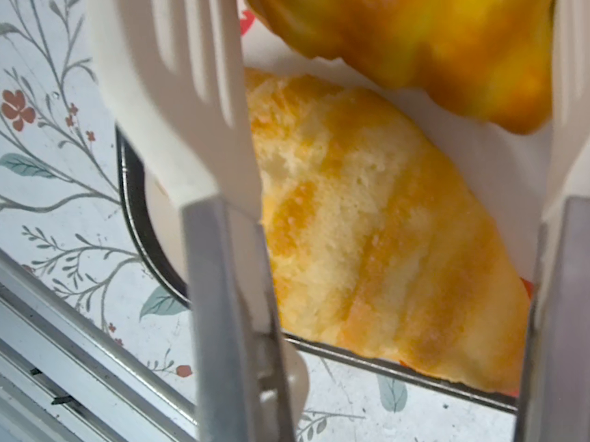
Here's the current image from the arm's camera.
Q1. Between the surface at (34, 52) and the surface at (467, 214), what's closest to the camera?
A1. surface at (467, 214)

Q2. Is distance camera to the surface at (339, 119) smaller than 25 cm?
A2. Yes.

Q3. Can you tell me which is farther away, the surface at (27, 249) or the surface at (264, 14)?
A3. surface at (27, 249)

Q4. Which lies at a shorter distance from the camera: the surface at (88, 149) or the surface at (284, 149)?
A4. surface at (284, 149)

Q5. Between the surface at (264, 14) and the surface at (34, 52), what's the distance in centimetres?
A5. 12.8

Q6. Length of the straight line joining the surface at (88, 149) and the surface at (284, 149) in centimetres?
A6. 11.9

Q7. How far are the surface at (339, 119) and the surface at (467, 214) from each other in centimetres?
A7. 4.1

